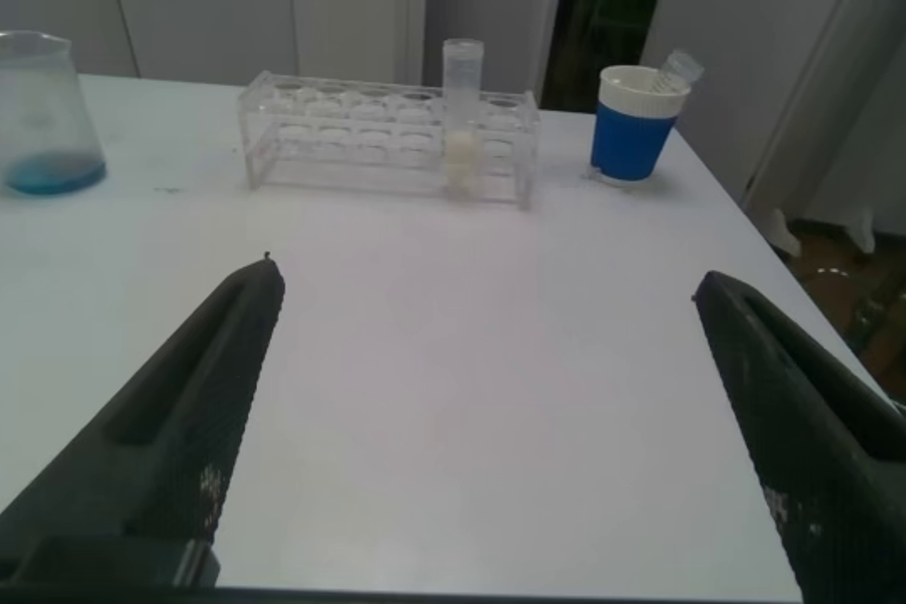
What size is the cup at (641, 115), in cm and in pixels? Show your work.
Real size: about 10.2 cm
Endpoints: (633, 181), (647, 67)
Size in pixels = sqrt((647 - 633)^2 + (181 - 67)^2) = 115 px
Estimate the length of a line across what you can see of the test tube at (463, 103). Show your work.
Real size: about 11.9 cm
Endpoints: (463, 39), (463, 192)
Size in pixels = 192 - 39 = 153 px
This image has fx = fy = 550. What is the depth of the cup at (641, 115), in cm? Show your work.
Distance from the camera = focal length * real size / size in pixels = 550 * 10.2 / 115 = 48.8 cm
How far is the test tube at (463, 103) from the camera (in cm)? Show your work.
Distance from the camera = focal length * real size / size in pixels = 550 * 11.9 / 153 = 42.8 cm
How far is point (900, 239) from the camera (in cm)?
177.6
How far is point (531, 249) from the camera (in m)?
0.414
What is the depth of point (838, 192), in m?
1.744
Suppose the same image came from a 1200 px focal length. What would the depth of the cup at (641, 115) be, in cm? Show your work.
Distance from the camera = focal length * real size / size in pixels = 1200 * 10.2 / 115 = 106.4 cm
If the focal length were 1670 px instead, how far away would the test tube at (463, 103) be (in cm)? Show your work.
Distance from the camera = focal length * real size / size in pixels = 1670 * 11.9 / 153 = 129.9 cm
